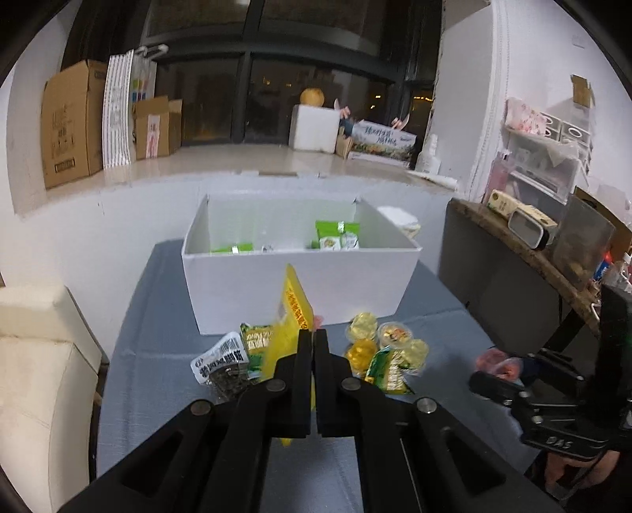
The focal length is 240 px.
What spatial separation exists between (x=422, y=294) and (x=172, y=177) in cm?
56.1

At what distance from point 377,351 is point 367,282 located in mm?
87

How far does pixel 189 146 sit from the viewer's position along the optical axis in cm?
82.0

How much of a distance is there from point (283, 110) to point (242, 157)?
45.2cm

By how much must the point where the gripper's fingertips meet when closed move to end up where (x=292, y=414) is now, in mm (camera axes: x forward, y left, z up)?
(-62, 6, -11)

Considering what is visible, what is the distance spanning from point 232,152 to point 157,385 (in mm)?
720

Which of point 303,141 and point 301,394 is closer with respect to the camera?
point 301,394

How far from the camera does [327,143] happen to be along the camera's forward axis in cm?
83.6

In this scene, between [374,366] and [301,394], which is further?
[374,366]

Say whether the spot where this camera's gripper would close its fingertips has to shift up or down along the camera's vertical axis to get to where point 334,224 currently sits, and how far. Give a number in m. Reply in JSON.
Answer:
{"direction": "up", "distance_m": 0.118}

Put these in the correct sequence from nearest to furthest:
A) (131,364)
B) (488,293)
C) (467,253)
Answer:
(131,364) → (467,253) → (488,293)

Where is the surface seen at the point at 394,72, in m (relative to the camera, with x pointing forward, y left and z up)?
(0.821, -0.398, 0.967)

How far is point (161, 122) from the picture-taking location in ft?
1.84

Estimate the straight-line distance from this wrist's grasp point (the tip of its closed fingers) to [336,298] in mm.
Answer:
173

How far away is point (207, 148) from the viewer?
77.7cm

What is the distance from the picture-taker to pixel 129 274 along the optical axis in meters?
0.51

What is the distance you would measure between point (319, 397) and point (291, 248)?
0.41 meters

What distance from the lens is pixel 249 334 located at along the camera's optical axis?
26.4 centimetres

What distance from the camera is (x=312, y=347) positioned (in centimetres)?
11.0

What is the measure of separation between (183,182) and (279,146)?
1.885ft

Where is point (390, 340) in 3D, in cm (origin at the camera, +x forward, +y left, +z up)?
(28.1, -9.7, -8.3)

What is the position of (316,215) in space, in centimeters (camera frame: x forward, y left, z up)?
(44.8, -1.0, 10.9)

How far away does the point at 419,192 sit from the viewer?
25.31 inches

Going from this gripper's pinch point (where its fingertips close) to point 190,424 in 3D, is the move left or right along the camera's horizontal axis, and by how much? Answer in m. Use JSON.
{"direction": "left", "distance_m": 0.036}

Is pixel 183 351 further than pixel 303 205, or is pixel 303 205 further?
pixel 303 205

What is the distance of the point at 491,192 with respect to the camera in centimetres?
68.4

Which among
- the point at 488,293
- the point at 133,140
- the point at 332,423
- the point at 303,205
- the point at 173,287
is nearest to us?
the point at 332,423
